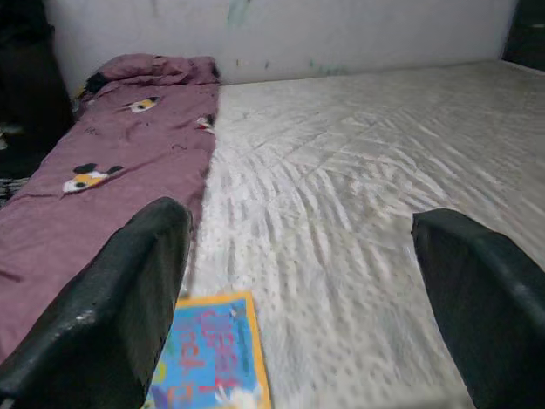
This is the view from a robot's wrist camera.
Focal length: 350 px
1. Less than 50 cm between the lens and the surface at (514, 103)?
Nope
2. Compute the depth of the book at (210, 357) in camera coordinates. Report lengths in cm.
42.4
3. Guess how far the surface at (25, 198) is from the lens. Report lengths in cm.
76.3
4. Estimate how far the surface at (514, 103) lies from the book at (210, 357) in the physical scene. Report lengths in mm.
1211
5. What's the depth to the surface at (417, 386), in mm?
388
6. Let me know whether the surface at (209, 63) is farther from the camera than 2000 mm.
Nope
